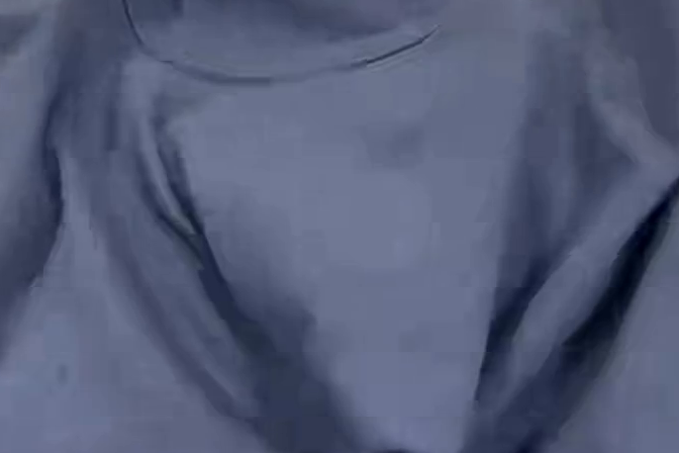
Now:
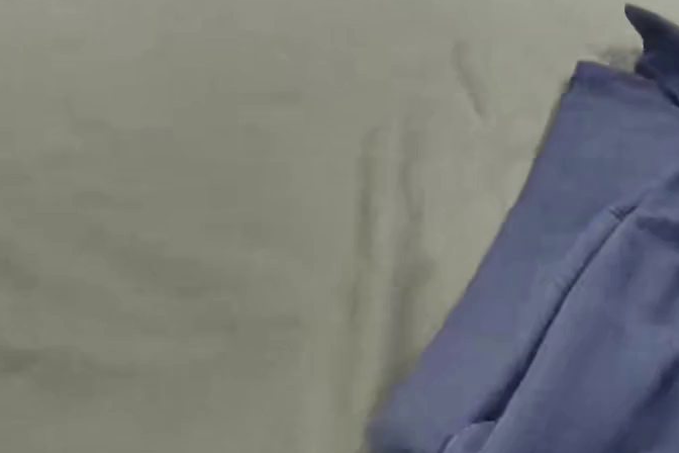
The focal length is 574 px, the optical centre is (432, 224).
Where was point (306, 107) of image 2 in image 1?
out of view
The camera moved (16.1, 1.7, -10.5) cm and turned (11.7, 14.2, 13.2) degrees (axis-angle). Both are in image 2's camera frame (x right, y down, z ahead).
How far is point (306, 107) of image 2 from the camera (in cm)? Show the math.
In image 1: out of view, so can't triangulate
Depth by eye ≈ 36.8 cm
